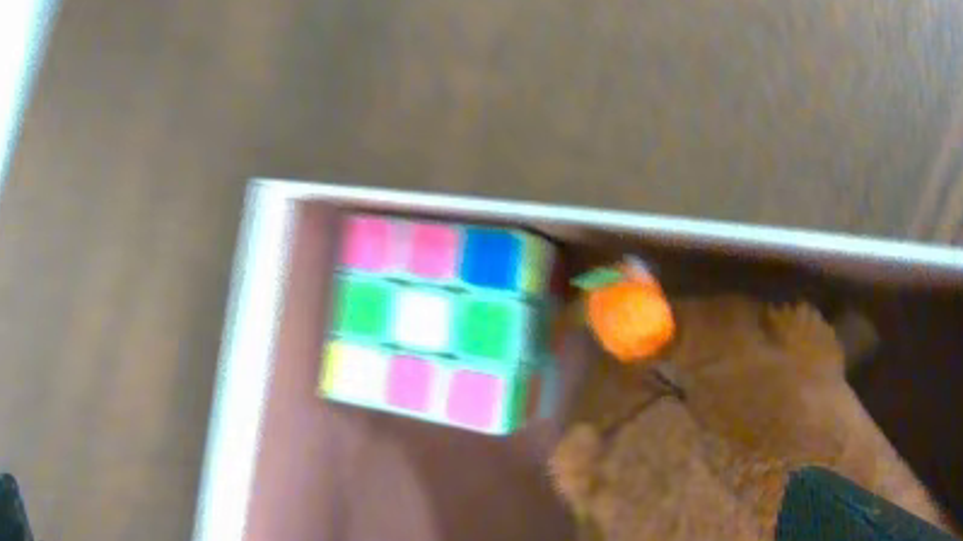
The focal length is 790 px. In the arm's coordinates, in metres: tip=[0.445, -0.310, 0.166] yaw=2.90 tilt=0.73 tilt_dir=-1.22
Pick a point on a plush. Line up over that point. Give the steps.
Plush: at (696, 423)
Going straight down, the gripper lands at: (597, 431)
Gap right in the image: about 0.023 m
Gap up in the image: about 0.004 m
Image right, in the arm's axes = (cos(yaw), sin(yaw)) = (cos(2.90), sin(2.90)) = (-0.971, 0.239)
Image up, in the arm's axes = (-sin(yaw), cos(yaw)) = (-0.239, -0.971)
Move = gap right * image right + gap up * image up = 0.023 * (-0.971, 0.239) + 0.004 * (-0.239, -0.971) = (-0.023, 0.002) m
New position = tip + move = (0.445, -0.310) + (-0.023, 0.002) = (0.422, -0.308) m
Length of the move = sqrt((-0.023)^2 + 0.002^2) = 0.023 m
Lined up already (within 0.02 m)? 0.023 >= 0.02, so no
